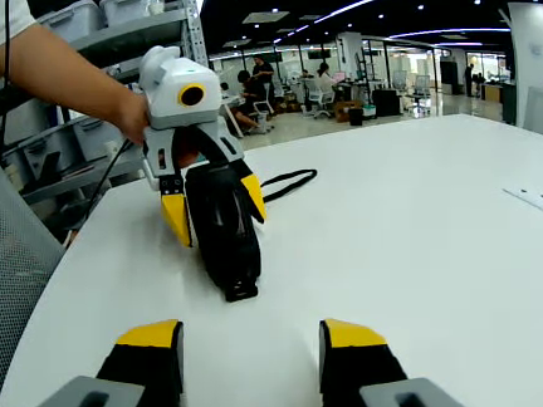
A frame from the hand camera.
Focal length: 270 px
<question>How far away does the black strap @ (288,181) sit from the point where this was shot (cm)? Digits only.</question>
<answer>39</answer>
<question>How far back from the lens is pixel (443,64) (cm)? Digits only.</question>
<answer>464</answer>
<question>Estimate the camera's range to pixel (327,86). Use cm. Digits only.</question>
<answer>474</answer>
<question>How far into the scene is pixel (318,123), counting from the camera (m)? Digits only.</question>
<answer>4.42</answer>
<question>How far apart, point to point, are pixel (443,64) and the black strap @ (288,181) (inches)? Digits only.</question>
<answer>264</answer>
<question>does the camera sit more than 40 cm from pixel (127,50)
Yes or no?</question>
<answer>Yes</answer>
